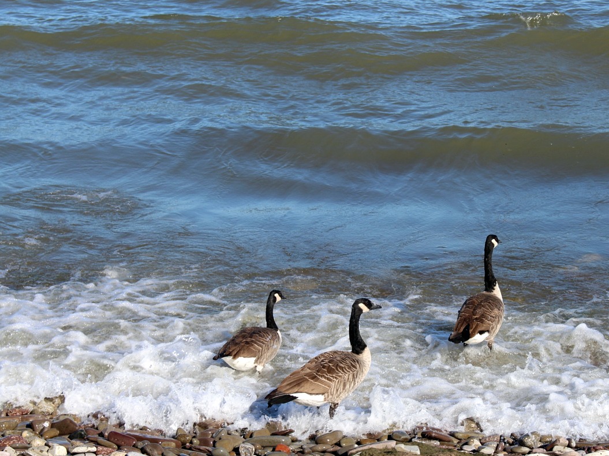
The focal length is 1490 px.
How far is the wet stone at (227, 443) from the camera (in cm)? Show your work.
Edge pixels: (215, 441), (243, 441)
Actual size: about 24.6 cm
Size in pixels = 243 - 215 = 28 px
Depth = focal length * actual size / size in pixels = 1490 * 24.6 / 28 = 1309.1 cm
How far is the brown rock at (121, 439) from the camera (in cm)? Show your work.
Edge pixels: (107, 435), (134, 443)
Actual size: about 25.9 cm
Size in pixels = sqrt((134 - 107)^2 + (443 - 435)^2) = 28 px
Depth = focal length * actual size / size in pixels = 1490 * 25.9 / 28 = 1378.2 cm
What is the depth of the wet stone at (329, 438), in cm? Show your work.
Edge pixels: (315, 443), (343, 434)
Actual size: about 26.4 cm
Size in pixels = sqrt((343 - 315)^2 + (443 - 434)^2) = 29 px
Depth = focal length * actual size / size in pixels = 1490 * 26.4 / 29 = 1356.4 cm
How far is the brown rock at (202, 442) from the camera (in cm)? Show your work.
Edge pixels: (191, 440), (213, 442)
Actual size: about 20.6 cm
Size in pixels = sqrt((213 - 191)^2 + (442 - 440)^2) = 22 px
Depth = focal length * actual size / size in pixels = 1490 * 20.6 / 22 = 1395.2 cm
